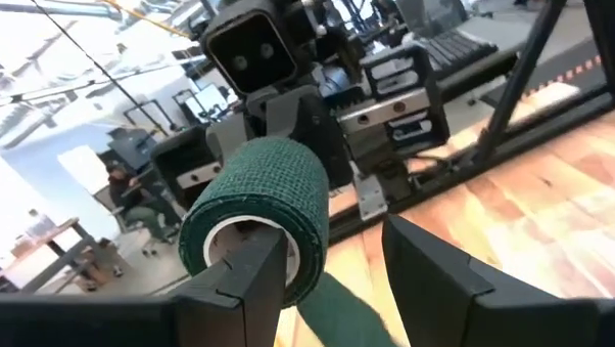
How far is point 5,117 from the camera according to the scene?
163.53 inches

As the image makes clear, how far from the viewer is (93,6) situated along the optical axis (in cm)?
420.4

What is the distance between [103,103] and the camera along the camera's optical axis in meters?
4.588

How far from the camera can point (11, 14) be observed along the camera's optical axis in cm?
388.4

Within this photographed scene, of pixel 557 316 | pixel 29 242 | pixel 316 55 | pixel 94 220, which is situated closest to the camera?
pixel 557 316

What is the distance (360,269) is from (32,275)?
4752 millimetres

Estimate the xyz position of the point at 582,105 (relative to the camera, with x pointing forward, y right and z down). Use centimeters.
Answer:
(51.8, 43.8, -10.7)

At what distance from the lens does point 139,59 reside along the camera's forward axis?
15.233ft

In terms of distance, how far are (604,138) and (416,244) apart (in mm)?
549

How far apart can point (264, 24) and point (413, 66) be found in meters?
0.088

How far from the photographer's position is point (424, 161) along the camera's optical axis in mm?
640

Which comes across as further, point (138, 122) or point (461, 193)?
point (138, 122)

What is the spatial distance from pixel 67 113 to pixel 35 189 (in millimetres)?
1096

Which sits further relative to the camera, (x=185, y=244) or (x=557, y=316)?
(x=185, y=244)

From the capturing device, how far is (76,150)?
445.5 centimetres

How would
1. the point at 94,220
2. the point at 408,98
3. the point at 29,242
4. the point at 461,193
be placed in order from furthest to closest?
the point at 94,220 → the point at 29,242 → the point at 461,193 → the point at 408,98

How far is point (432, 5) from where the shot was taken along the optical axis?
3164mm

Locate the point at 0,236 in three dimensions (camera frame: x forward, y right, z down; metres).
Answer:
(3.728, -3.481, 0.718)

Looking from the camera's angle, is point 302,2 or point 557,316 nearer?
point 557,316

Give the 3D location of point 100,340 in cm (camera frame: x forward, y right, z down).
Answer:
(3.5, -2.2, 1.8)

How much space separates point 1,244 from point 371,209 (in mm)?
4781

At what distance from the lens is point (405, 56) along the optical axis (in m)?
0.175

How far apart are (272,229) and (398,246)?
0.115 ft
